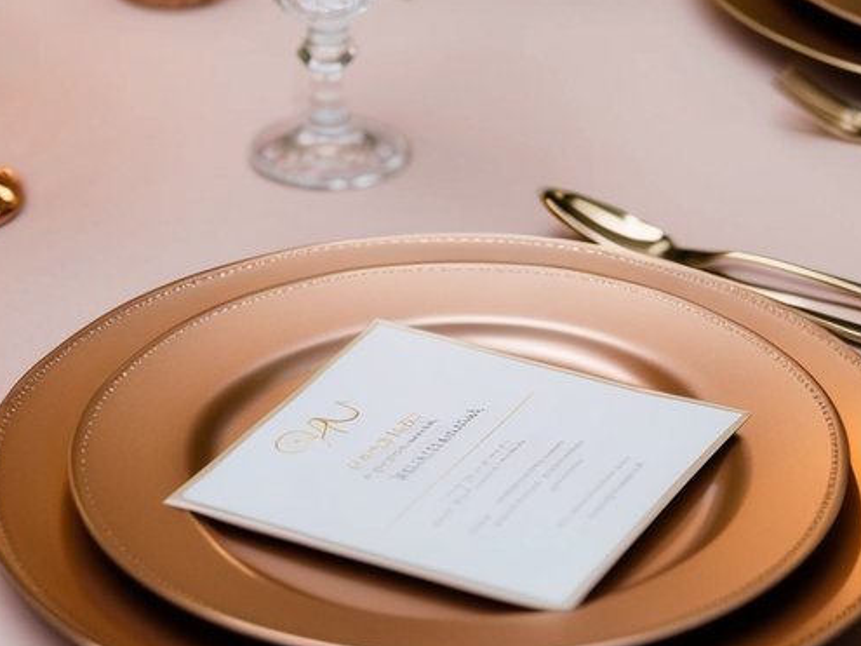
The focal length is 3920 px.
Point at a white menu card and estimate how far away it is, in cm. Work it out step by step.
Position in the image: (461, 465)
Endpoints: (166, 500), (700, 465)
Span in the image = sqrt((700 - 166)**2 + (500 - 465)**2) = 535 px
Physical span ~ 19.7 cm
Depth = focal length * physical span / span in the image = 3920 * 19.7 / 535 = 144.3 cm
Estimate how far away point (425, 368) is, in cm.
150.1
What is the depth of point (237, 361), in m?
1.512
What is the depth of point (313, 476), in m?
1.442
